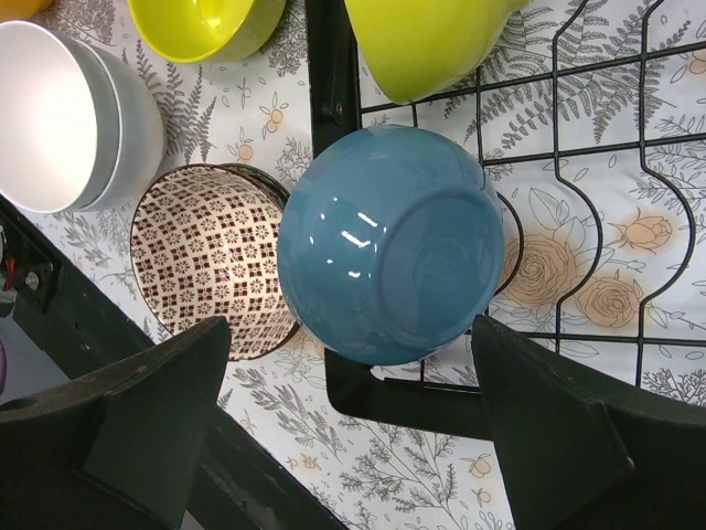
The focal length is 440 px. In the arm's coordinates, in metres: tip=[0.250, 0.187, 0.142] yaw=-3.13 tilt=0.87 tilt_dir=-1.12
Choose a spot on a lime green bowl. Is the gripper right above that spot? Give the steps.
Lime green bowl: at (184, 30)
Where the gripper would land: (375, 313)
Gap right in the picture: about -0.178 m
Gap up in the picture: about 0.166 m
Picture right, in the arm's axes = (cos(yaw), sin(yaw)) = (cos(-3.13), sin(-3.13)) = (-1.000, -0.012)
Picture up, in the arm's axes = (-sin(yaw), cos(yaw)) = (0.012, -1.000)
Move = gap right * picture right + gap up * picture up = -0.178 * (-1.000, -0.012) + 0.166 * (0.012, -1.000) = (0.180, -0.164) m
Goal = tip + move = (0.250, 0.187) + (0.180, -0.164) = (0.430, 0.023) m
Length of the move = sqrt(0.180^2 + (-0.164)^2) = 0.244 m
Lined up (within 0.02 m)? 0.244 >= 0.02, so no
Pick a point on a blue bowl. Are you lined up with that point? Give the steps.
Blue bowl: at (391, 247)
Where the gripper would land: (375, 313)
Gap right in the picture: about 0.005 m
Gap up in the picture: about 0.025 m
Picture right, in the arm's axes = (cos(yaw), sin(yaw)) = (cos(-3.13), sin(-3.13)) = (-1.000, -0.012)
Picture up, in the arm's axes = (-sin(yaw), cos(yaw)) = (0.012, -1.000)
Move = gap right * picture right + gap up * picture up = 0.005 * (-1.000, -0.012) + 0.025 * (0.012, -1.000) = (-0.005, -0.025) m
Goal = tip + move = (0.250, 0.187) + (-0.005, -0.025) = (0.245, 0.162) m
Length of the move = sqrt((-0.005)^2 + (-0.025)^2) = 0.025 m
Lined up (within 0.02 m)? 0.025 >= 0.02, so no
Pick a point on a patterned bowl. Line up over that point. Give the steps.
Patterned bowl: at (204, 234)
Where the gripper would land: (375, 313)
Gap right in the picture: about -0.154 m
Gap up in the picture: about 0.026 m
Picture right, in the arm's axes = (cos(yaw), sin(yaw)) = (cos(-3.13), sin(-3.13)) = (-1.000, -0.012)
Picture up, in the arm's axes = (-sin(yaw), cos(yaw)) = (0.012, -1.000)
Move = gap right * picture right + gap up * picture up = -0.154 * (-1.000, -0.012) + 0.026 * (0.012, -1.000) = (0.154, -0.024) m
Goal = tip + move = (0.250, 0.187) + (0.154, -0.024) = (0.404, 0.163) m
Length of the move = sqrt(0.154^2 + (-0.024)^2) = 0.156 m
Lined up before the move (within 0.02 m)? 0.156 >= 0.02, so no
